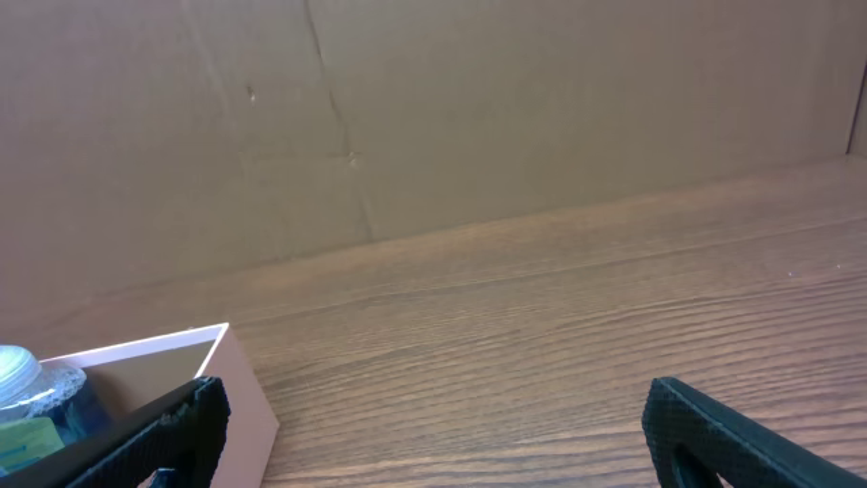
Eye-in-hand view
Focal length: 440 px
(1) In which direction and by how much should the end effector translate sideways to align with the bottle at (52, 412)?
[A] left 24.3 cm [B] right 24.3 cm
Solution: [A]
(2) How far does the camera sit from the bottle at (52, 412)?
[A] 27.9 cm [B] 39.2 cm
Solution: [A]
